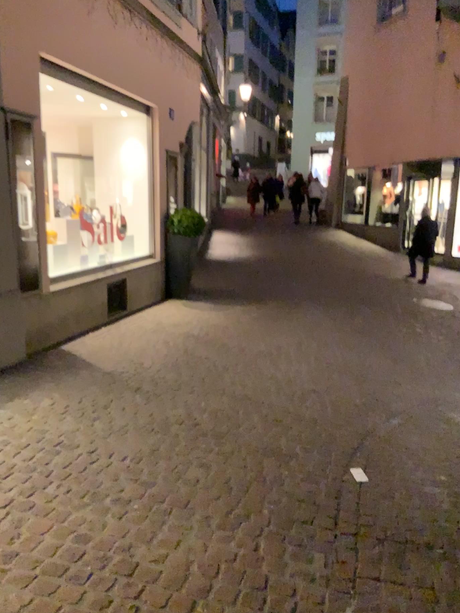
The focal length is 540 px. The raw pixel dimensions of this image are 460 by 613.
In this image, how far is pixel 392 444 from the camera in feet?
12.1

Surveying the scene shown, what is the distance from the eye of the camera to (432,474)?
10.5ft

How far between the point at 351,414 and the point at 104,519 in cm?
241

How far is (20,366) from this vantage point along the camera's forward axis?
4438mm

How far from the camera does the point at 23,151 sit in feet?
14.7

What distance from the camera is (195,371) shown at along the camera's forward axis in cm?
487

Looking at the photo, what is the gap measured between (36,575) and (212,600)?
26.1 inches

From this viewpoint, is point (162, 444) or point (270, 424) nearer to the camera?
point (162, 444)

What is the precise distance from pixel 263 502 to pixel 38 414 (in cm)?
167

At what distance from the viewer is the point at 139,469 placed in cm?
292

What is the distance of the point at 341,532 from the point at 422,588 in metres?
0.44

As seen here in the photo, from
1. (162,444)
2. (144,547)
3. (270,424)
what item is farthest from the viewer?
(270,424)

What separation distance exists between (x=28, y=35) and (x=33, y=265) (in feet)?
6.40

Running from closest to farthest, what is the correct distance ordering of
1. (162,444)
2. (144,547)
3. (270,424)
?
(144,547), (162,444), (270,424)

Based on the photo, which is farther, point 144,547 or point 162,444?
point 162,444

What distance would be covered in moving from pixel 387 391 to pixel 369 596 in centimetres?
307

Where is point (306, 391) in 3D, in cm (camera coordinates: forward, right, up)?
(471, 66, -74)

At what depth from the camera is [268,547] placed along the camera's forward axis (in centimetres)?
231

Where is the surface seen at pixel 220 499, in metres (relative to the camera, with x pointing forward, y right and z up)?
(2.68, -0.05, -0.96)

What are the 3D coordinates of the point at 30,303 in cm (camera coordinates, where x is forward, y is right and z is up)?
(461, -170, 3)

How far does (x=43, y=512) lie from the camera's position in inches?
95.1

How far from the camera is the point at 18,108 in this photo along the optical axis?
174 inches
